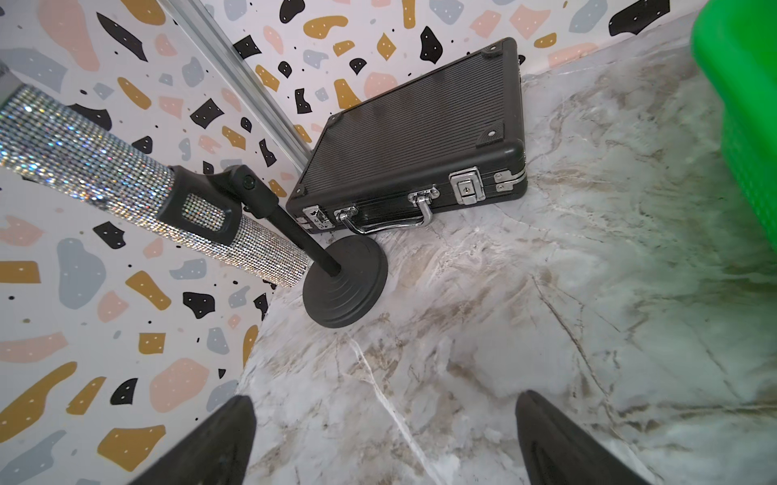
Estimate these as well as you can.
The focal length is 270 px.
**Question:** How far away is the black case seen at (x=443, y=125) from the hand's fingertips (meters)? Round it. Answer in JSON.
**Answer:** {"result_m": 0.28}

